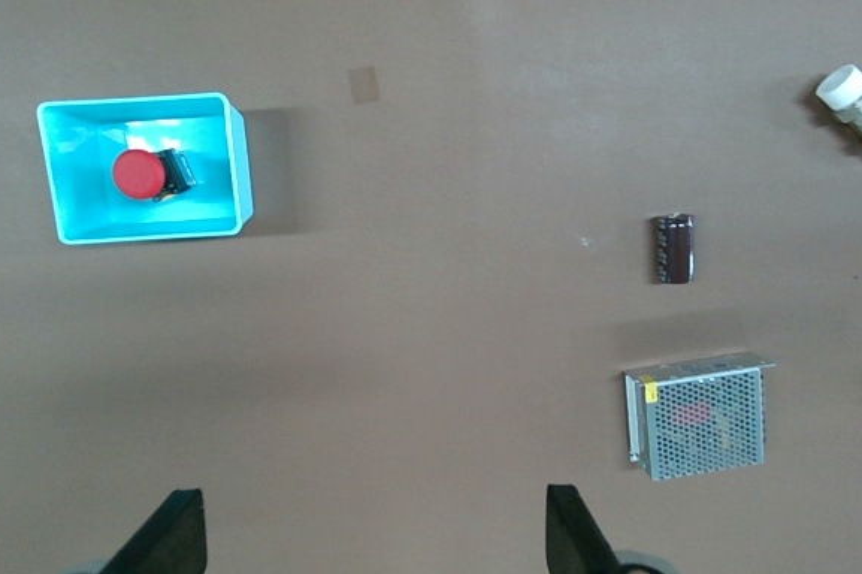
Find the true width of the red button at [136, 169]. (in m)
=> 0.039 meters
